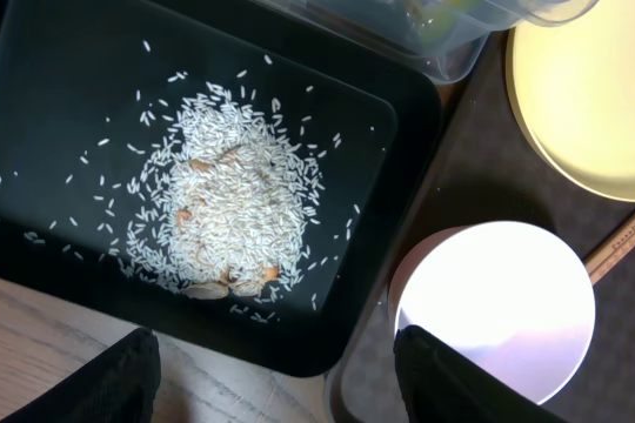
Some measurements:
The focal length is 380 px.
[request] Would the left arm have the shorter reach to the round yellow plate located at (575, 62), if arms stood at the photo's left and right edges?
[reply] no
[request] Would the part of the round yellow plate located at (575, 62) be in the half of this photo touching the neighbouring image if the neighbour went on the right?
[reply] yes
